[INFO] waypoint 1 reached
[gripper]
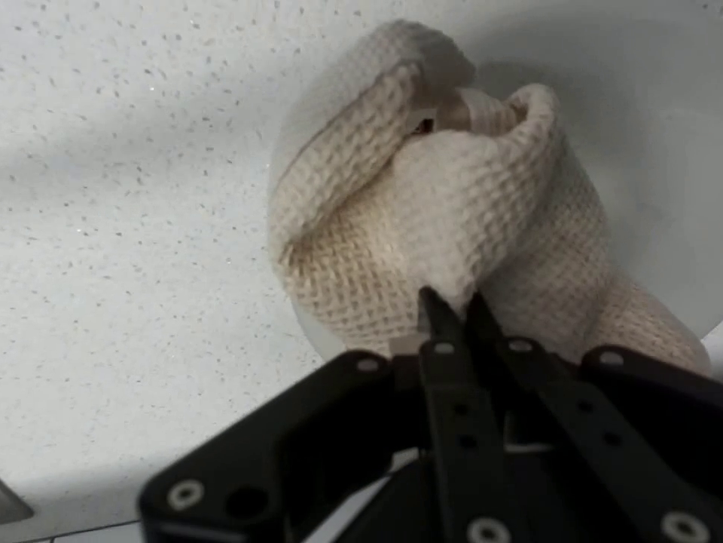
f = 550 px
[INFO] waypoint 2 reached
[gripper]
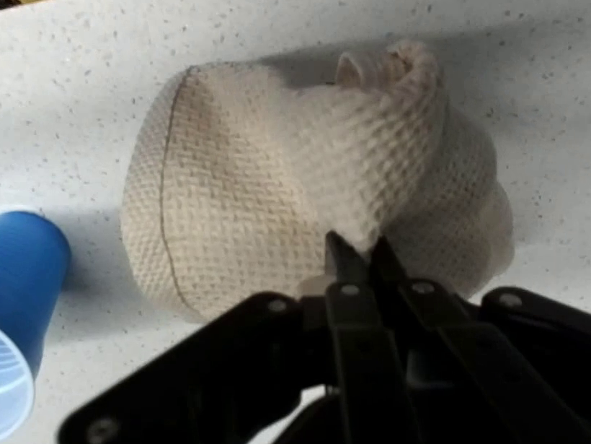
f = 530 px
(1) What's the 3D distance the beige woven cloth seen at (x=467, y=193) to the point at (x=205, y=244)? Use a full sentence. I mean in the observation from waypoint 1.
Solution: The distance from the beige woven cloth seen at (x=467, y=193) to the point at (x=205, y=244) is 19.4 cm.
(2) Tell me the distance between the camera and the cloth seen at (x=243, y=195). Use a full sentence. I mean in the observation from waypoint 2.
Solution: The depth of the cloth seen at (x=243, y=195) is 18.2 cm.
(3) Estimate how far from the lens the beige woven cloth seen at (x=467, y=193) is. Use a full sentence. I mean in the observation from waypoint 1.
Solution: The estimated depth of the beige woven cloth seen at (x=467, y=193) from the camera is 14.1 cm.
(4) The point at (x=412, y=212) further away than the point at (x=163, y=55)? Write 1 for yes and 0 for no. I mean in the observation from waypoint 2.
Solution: 0
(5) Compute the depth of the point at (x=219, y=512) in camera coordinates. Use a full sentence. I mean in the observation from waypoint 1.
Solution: The estimated depth of the point at (x=219, y=512) from the camera is 8.4 cm.
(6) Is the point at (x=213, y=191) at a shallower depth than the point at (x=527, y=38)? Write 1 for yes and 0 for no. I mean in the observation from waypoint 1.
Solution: 0
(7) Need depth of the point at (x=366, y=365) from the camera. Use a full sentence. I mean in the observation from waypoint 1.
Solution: The range from the camera to the point at (x=366, y=365) is 12.1 cm.
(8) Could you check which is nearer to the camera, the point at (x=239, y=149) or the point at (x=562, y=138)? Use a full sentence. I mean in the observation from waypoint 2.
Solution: Of the point at (x=239, y=149) and the point at (x=562, y=138), the shallower in depth is the point at (x=239, y=149).
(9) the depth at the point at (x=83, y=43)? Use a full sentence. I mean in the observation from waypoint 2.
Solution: The distance from the camera to the point at (x=83, y=43) comes out to 27.9 cm.
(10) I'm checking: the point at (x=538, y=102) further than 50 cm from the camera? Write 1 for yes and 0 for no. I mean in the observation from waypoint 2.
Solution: 0
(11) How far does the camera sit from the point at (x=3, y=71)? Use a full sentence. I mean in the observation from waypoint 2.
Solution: From where the picture was taken, the point at (x=3, y=71) is about 28.2 cm away.
